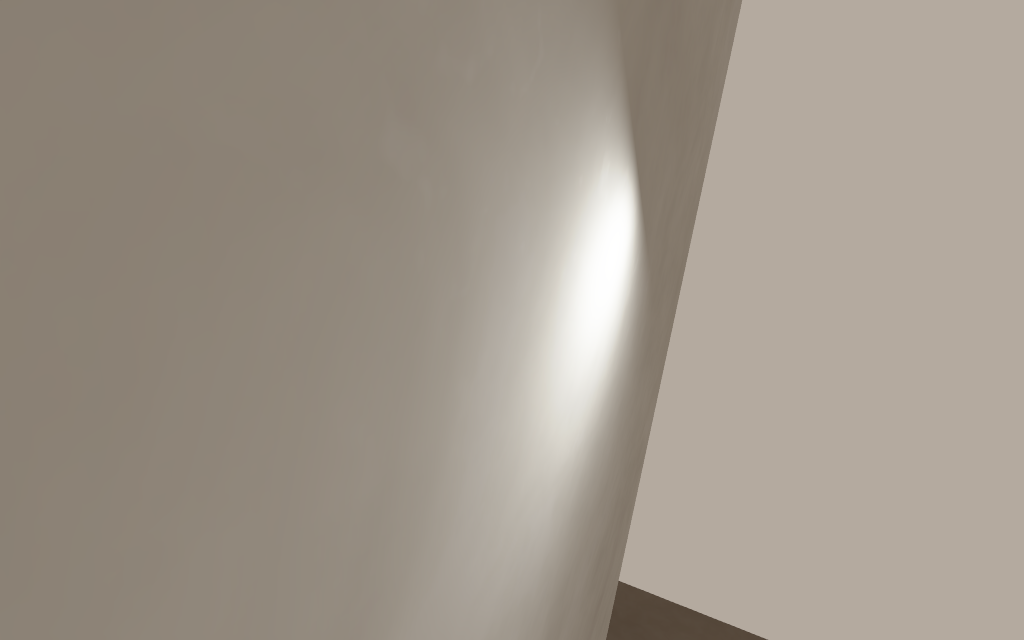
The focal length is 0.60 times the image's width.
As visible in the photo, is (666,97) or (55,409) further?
(666,97)

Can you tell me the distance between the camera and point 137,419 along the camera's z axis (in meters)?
0.183

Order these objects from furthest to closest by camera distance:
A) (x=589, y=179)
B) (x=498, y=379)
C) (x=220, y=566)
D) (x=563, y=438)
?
(x=563, y=438)
(x=589, y=179)
(x=498, y=379)
(x=220, y=566)

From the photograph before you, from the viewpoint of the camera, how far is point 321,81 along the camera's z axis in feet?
0.717

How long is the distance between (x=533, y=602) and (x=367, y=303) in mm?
593

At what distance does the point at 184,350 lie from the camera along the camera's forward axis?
0.192 meters

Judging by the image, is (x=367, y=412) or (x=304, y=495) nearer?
(x=304, y=495)

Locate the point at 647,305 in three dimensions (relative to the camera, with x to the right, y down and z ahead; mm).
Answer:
(219, -23, 1006)

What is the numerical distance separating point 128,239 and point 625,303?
711 mm

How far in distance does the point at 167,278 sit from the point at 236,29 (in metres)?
0.076

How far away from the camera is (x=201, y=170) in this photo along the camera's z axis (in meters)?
0.183

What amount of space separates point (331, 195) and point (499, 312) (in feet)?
0.659

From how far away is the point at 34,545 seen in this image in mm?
163

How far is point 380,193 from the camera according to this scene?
10.49 inches

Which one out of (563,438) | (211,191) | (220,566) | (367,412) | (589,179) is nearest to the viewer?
(211,191)

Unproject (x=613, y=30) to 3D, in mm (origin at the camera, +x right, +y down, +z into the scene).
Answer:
(83, -236, 506)

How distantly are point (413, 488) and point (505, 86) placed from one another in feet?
0.781

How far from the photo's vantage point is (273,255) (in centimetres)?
21.7

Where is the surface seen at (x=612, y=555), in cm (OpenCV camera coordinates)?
(22.7, 53.1, 140.1)

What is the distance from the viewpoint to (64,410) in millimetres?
162

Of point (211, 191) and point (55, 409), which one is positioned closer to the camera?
point (55, 409)

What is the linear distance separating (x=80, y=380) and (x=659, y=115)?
27.54 inches

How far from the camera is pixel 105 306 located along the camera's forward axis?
6.52 inches
